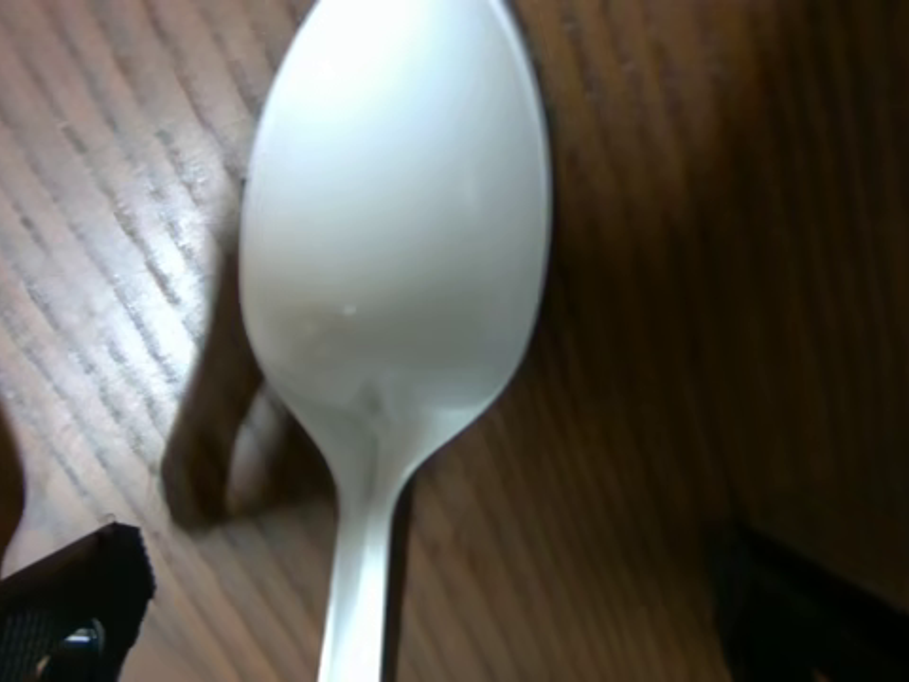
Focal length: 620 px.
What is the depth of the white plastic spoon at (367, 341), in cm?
8.4
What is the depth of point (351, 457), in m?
0.09
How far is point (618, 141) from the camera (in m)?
0.07
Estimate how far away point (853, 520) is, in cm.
9.2
